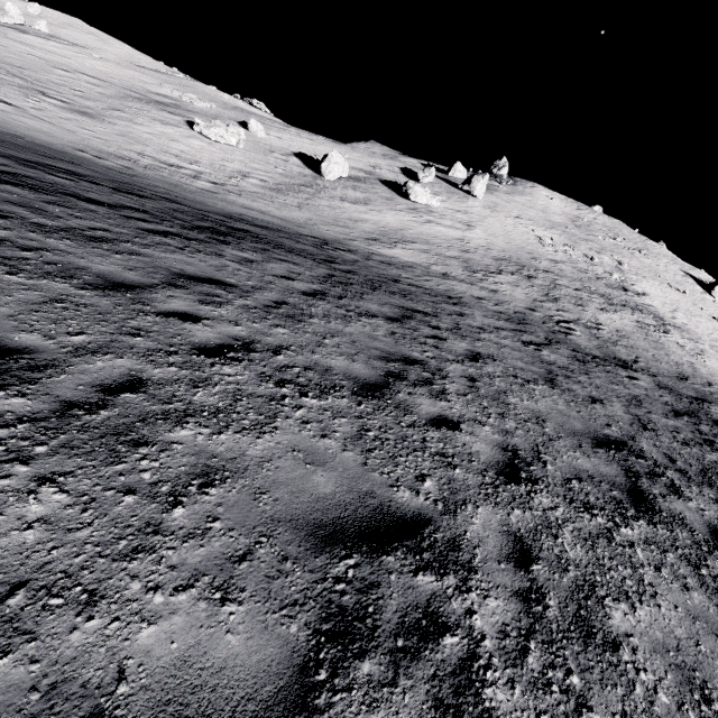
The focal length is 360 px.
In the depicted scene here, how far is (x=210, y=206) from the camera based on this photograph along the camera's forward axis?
49.4ft

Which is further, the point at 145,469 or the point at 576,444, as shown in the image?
the point at 576,444

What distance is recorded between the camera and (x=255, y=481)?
304cm

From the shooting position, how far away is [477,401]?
6.28 meters

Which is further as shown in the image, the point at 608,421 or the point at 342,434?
the point at 608,421

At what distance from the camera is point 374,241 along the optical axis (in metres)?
20.4

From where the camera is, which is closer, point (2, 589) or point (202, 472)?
point (2, 589)

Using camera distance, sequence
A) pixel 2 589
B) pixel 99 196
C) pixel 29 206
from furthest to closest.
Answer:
pixel 99 196, pixel 29 206, pixel 2 589

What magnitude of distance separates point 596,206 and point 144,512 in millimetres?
79718

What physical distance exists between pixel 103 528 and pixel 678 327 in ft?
111

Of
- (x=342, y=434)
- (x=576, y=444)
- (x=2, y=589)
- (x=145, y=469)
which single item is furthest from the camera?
(x=576, y=444)

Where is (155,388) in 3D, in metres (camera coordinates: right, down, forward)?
(-2.07, 0.30, 3.64)

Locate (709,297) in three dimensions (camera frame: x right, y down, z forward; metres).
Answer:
(42.36, -7.39, 43.38)

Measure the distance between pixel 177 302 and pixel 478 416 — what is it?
5089mm

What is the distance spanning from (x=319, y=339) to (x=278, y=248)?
688 cm

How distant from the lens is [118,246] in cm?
698

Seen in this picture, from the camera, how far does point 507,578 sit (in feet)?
10.0

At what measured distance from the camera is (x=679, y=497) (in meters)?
5.64

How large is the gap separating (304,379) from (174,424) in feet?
6.12

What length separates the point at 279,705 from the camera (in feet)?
5.99

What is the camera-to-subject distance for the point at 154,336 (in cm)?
452

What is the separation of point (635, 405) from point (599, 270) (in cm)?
3157

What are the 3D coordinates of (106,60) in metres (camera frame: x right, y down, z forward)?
(-25.43, -30.06, 36.09)
